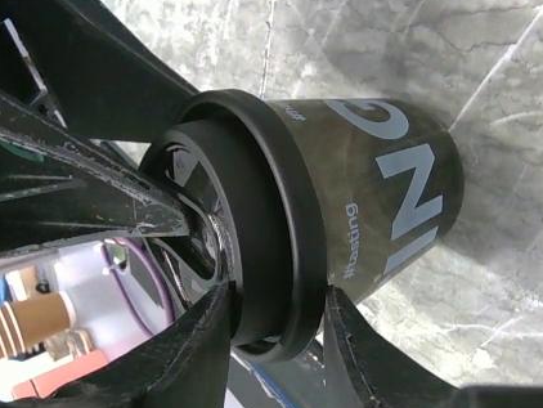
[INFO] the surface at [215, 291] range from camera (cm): 13.7
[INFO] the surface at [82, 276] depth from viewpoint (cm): 75.6
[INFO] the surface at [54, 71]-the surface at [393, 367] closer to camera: surface at [393, 367]
